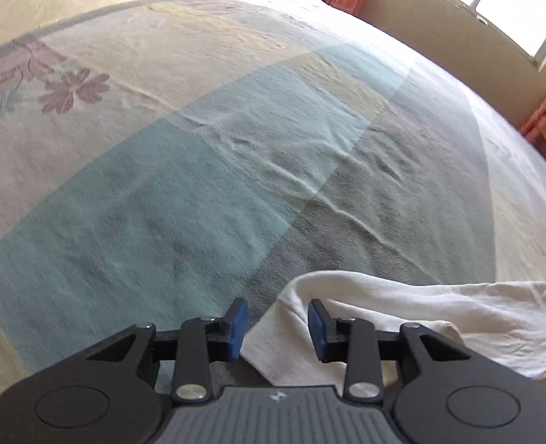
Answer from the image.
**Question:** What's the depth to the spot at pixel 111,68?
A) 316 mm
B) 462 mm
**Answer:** A) 316 mm

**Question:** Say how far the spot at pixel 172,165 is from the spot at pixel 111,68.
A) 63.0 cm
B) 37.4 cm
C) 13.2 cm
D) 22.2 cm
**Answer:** D) 22.2 cm

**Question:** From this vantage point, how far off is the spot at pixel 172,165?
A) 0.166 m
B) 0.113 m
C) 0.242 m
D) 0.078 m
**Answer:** C) 0.242 m

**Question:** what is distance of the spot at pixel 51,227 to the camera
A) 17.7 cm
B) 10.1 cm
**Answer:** A) 17.7 cm

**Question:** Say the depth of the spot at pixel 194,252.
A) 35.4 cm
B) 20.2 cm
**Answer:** B) 20.2 cm

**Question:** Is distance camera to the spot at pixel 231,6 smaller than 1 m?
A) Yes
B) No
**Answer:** A) Yes

